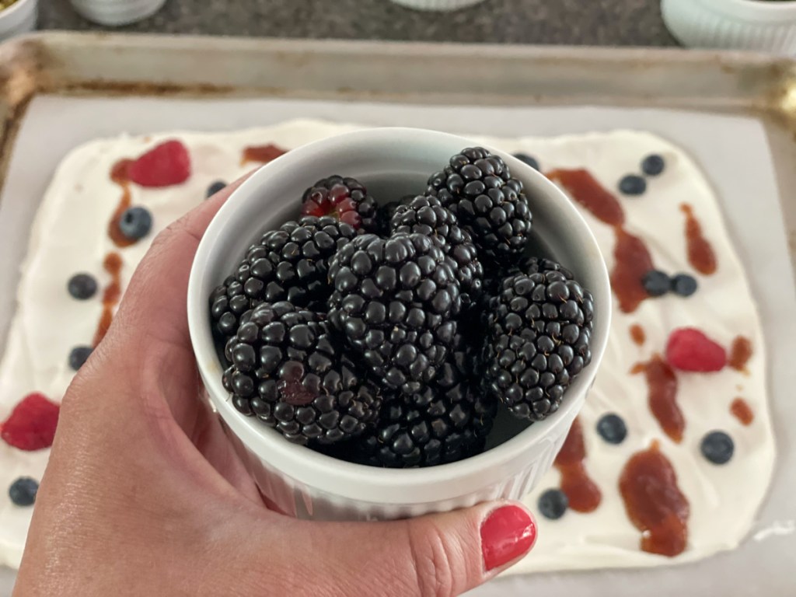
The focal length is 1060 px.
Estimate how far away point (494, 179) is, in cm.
22.6
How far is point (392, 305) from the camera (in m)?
0.203
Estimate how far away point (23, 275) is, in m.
0.377
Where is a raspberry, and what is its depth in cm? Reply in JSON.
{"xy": [162, 165], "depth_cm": 39.7}
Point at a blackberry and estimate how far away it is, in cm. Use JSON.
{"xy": [396, 305], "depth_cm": 20.3}
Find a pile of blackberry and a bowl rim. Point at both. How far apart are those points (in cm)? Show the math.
Pile of blackberry: pixel (401, 319), depth ≈ 20.4 cm
Bowl rim: pixel (350, 471), depth ≈ 20.9 cm
Difference across the image ≈ 3.2 cm
Depth difference = 20.9 - 20.4 = 0.5 cm
Distance = √(difference across the image² + depth difference²) = √(3.2² + 0.5²) = 3.2 cm
